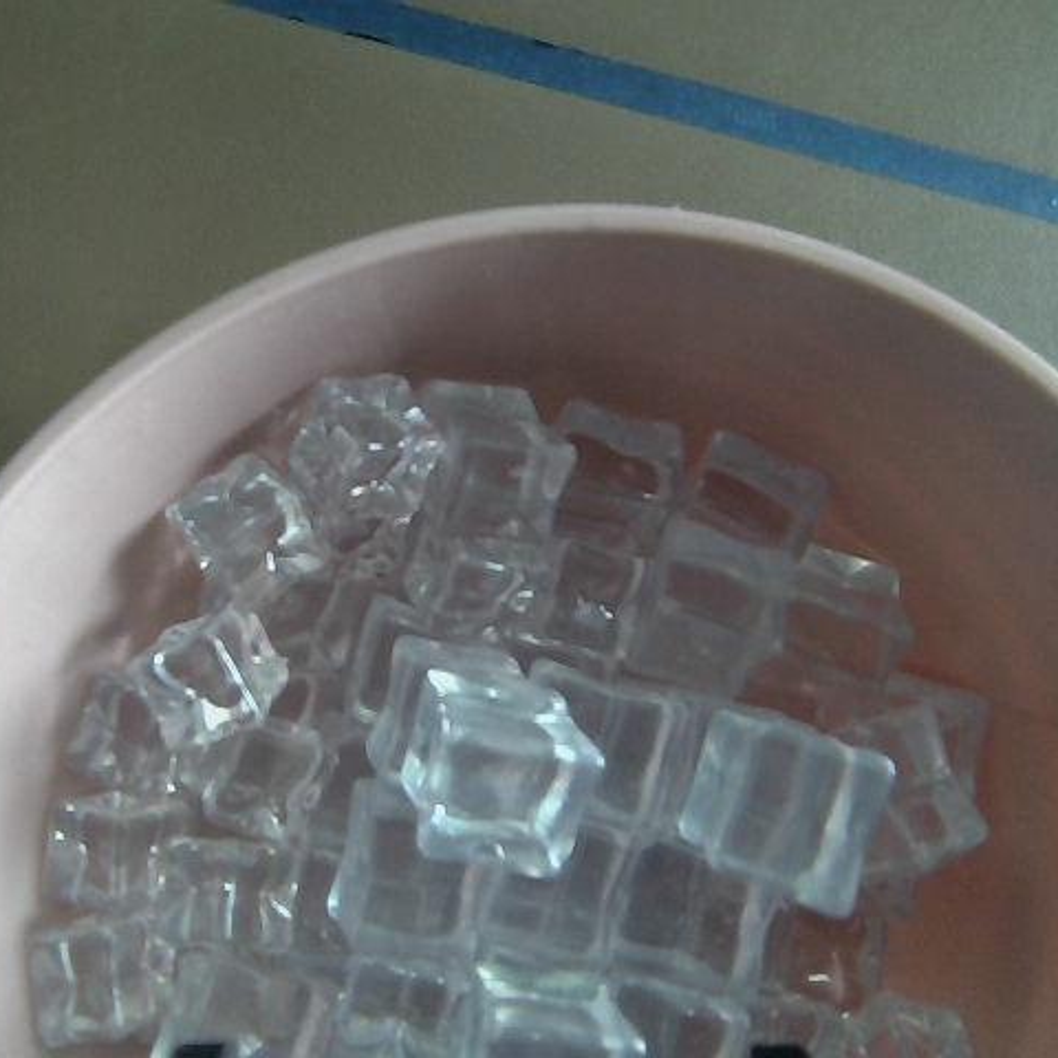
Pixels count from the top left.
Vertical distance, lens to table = 22.8 centimeters
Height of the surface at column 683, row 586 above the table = 5.2 centimeters
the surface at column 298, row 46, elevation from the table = 0.0 centimeters
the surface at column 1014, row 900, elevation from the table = 5.2 centimeters
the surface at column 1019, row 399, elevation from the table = 9.1 centimeters
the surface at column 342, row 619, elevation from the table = 4.8 centimeters
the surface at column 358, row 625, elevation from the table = 4.8 centimeters
